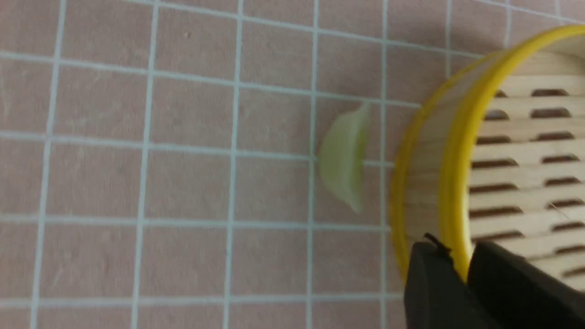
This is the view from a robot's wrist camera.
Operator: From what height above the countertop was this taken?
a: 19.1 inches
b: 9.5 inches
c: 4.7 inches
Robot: b: 9.5 inches
